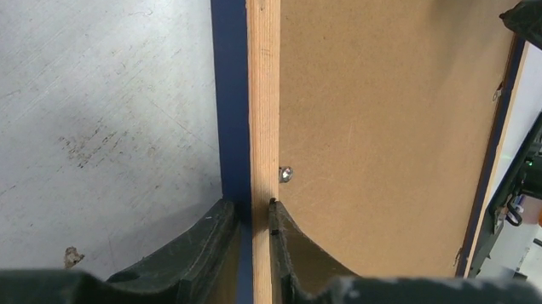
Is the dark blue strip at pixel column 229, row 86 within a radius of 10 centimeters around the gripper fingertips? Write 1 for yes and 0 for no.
1

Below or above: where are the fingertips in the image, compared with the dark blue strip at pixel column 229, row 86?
below

